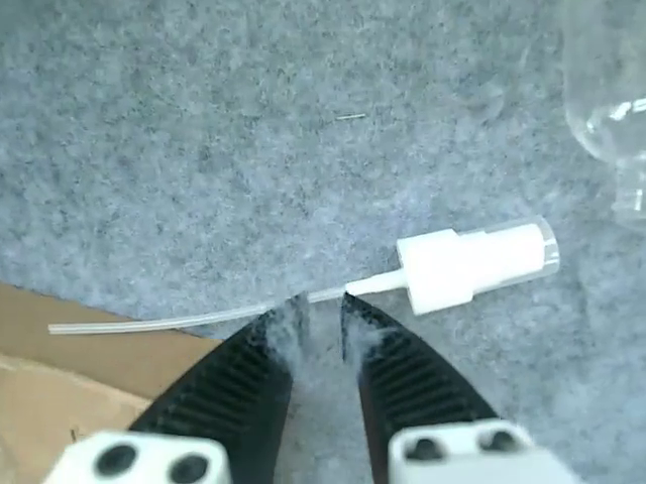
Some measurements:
Of the spot at <151, 362> and the spot at <305, 425>, is the latter farther from the camera?
Yes

how far away is the spot at <120, 18> from the camera in this shot
Give it in inches.
5.1 inches

Looking at this photo, would you say the spot at <557, 325> is nearer to the camera than the spot at <630, 27>?
No

Report the depth value at the spot at <623, 403>. Give it in inches.
6.0 inches

